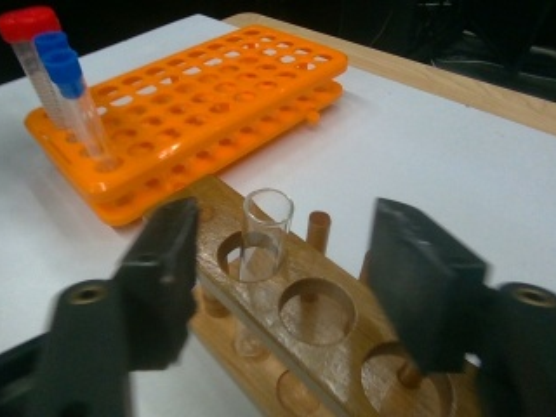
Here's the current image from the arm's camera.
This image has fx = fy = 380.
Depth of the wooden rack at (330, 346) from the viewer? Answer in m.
About 0.107 m.
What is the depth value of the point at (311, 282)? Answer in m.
About 0.124 m.
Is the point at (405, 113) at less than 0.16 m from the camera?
Nope.
